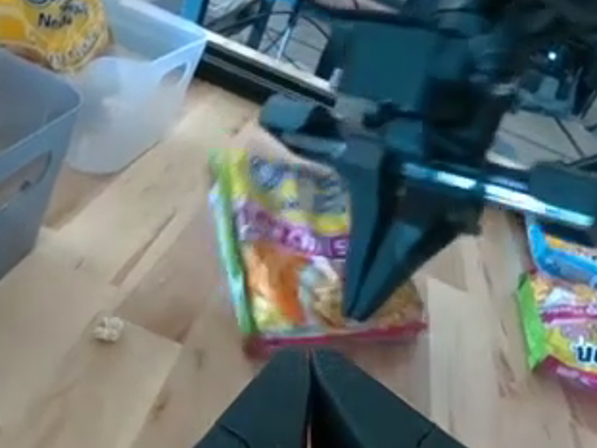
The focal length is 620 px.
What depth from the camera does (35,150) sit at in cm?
25.7

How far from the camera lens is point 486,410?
34.7 centimetres

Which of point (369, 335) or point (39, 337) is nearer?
point (39, 337)

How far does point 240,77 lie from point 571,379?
0.412m

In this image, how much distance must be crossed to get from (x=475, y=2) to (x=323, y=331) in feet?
0.545

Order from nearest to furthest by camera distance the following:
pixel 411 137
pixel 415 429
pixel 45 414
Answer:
pixel 415 429 → pixel 45 414 → pixel 411 137

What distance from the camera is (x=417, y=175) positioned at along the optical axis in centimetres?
30.5

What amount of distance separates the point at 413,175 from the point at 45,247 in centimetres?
19.2

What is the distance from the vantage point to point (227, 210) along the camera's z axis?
0.330 metres

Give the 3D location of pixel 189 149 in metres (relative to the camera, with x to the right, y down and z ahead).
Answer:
(-0.087, -0.058, 0.489)

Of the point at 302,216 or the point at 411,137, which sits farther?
the point at 302,216

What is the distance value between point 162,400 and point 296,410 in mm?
200

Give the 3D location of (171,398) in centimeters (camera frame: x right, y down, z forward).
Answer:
(-5.6, 7.6, 26.4)

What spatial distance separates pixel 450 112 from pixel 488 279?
0.782 feet

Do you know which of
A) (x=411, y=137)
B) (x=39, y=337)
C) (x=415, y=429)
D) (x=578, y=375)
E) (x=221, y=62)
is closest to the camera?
(x=415, y=429)

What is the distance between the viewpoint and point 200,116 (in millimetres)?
557

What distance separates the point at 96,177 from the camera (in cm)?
40.0

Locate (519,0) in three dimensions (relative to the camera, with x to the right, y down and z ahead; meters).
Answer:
(0.090, -0.091, 0.268)

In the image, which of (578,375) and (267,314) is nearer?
(267,314)

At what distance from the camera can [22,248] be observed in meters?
0.297

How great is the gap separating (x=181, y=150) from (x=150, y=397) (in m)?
0.256

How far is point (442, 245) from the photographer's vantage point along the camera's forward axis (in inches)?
12.77

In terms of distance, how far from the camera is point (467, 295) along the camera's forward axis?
0.459m
